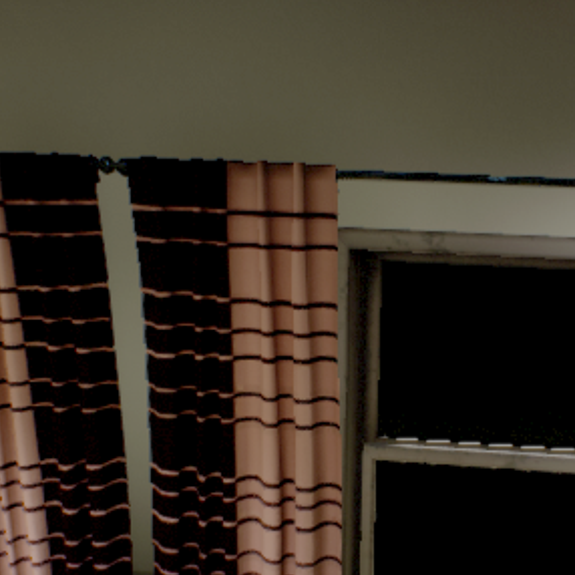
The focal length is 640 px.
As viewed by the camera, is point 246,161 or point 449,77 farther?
point 246,161

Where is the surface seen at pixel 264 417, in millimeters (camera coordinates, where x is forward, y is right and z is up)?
(2296, -68, -468)

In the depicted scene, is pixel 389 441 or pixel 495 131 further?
pixel 389 441

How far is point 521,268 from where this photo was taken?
2347 mm

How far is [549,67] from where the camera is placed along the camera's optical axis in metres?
2.09

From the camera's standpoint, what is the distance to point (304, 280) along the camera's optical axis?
7.23 feet

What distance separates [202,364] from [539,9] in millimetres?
1631

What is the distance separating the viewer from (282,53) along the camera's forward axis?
91.7 inches

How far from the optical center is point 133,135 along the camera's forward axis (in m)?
2.50

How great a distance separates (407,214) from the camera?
227 centimetres

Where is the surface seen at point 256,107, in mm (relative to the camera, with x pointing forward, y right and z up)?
(2373, -79, 601)

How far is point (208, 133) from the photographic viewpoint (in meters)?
2.43

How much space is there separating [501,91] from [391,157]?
426 mm

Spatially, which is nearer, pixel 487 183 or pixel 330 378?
pixel 487 183

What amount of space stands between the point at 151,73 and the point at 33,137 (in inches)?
19.8

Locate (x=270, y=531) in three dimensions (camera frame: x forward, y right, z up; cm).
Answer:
(233, -5, -91)

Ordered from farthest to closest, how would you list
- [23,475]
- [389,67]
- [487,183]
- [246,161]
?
1. [23,475]
2. [246,161]
3. [389,67]
4. [487,183]

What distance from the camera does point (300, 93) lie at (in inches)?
91.6

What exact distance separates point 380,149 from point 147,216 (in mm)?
827

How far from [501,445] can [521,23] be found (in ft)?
5.00

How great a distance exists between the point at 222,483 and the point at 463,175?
4.61 ft

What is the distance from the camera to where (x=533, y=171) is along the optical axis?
214 cm

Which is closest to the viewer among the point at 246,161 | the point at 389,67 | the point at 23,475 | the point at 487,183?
the point at 487,183
